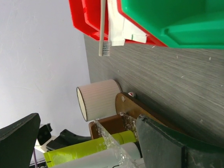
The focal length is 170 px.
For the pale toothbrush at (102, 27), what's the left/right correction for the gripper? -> 2.2 centimetres to the right
